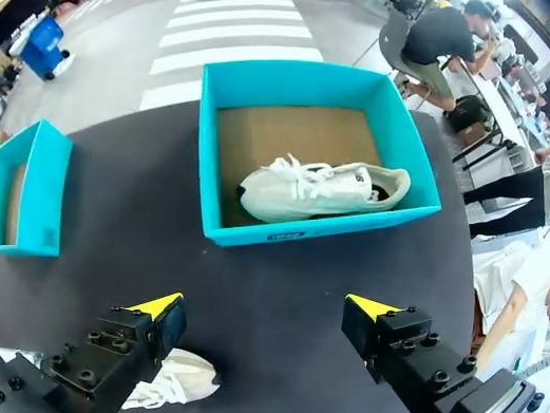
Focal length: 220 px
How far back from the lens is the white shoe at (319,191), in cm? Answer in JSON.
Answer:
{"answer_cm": 32.0}
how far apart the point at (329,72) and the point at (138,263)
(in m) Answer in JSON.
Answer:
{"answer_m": 0.519}
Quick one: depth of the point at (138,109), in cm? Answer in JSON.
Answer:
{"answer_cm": 128.4}
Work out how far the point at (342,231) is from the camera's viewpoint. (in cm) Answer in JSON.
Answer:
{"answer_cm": 38.6}
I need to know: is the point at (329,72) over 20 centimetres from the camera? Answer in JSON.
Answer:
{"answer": true}
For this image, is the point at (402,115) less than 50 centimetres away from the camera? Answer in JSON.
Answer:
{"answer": true}
